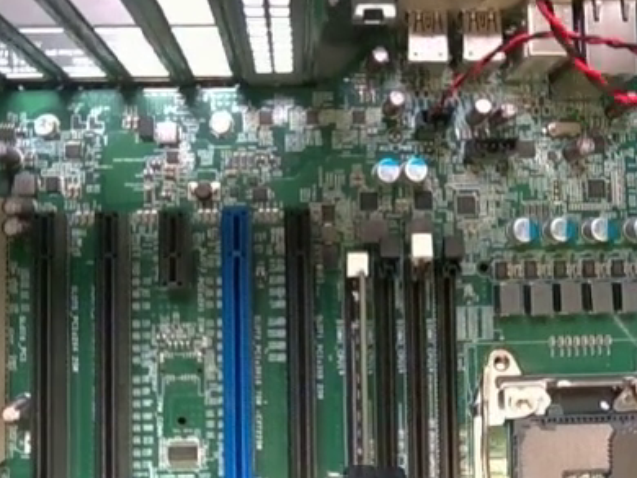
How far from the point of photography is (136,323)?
0.215 meters

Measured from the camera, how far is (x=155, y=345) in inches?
8.45

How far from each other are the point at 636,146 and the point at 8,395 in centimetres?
23.0

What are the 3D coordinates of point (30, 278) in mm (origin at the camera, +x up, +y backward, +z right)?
(-13, -208, -93)

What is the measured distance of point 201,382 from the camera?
214 mm

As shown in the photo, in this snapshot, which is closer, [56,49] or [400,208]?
[56,49]

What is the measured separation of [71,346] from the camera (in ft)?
0.699

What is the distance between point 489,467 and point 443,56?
13.7 centimetres

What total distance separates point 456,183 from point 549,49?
0.052 metres

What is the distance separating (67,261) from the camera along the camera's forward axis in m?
0.215

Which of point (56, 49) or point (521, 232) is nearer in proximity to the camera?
point (56, 49)

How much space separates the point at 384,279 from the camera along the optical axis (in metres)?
0.213

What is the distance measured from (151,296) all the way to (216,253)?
0.026 meters

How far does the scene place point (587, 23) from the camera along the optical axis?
7.65 inches

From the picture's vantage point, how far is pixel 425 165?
0.213 meters

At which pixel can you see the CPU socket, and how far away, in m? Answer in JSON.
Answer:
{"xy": [590, 477], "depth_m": 0.215}

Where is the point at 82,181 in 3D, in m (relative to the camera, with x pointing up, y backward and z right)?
(0.019, -0.217, -0.080)

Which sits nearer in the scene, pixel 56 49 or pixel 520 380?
pixel 56 49
